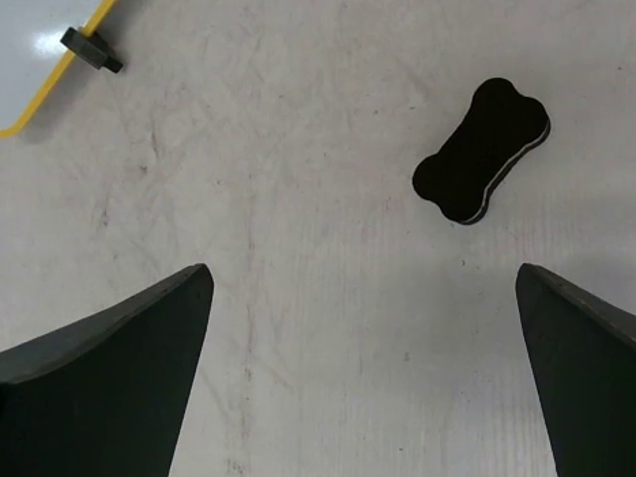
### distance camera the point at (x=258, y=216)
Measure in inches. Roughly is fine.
Looks like 13 inches.

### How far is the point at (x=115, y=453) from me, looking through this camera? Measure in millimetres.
I'd estimate 100 millimetres.

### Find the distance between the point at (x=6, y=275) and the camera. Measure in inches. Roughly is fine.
I'd say 18 inches.

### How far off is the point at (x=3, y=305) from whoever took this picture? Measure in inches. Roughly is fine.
18 inches from the camera.

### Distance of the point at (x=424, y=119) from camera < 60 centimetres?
yes

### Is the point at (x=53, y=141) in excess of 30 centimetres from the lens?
yes

